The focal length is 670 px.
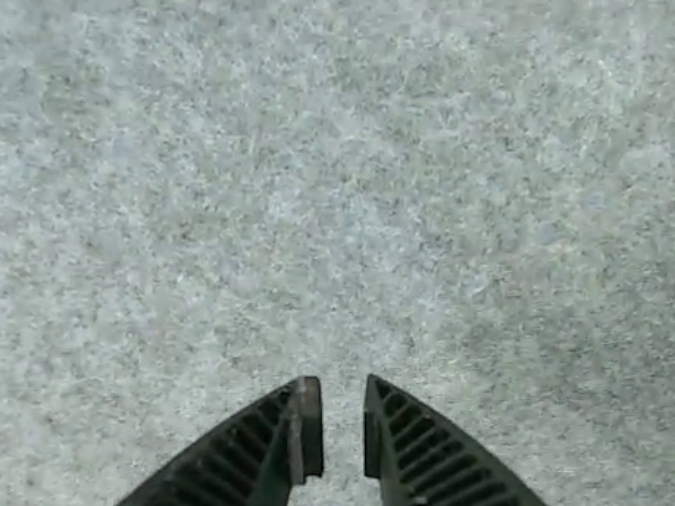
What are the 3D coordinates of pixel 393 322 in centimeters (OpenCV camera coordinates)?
(1.6, 2.0, 19.0)

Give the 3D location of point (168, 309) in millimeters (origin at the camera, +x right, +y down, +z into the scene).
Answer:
(-48, 16, 192)

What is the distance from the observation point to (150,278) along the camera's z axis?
7.51 inches

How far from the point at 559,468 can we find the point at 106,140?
0.160 meters

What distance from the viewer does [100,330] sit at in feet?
0.634

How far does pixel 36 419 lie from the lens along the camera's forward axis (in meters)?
0.197

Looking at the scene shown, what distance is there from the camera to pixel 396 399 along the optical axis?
0.123 meters

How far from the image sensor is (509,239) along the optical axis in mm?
186

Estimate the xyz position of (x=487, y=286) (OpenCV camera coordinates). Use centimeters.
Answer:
(4.2, 0.9, 18.8)

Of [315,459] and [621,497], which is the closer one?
[315,459]

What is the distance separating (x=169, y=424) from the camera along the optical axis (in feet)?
0.644

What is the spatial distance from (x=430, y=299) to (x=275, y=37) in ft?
0.271

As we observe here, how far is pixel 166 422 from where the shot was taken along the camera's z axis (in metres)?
0.196

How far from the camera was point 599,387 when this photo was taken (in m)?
0.192

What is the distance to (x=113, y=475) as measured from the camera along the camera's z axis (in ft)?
0.653

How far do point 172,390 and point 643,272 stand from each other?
138 mm

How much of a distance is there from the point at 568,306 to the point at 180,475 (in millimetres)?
128

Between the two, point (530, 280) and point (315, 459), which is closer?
point (315, 459)

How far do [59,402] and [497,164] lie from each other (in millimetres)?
143

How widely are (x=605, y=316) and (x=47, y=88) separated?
0.544 ft
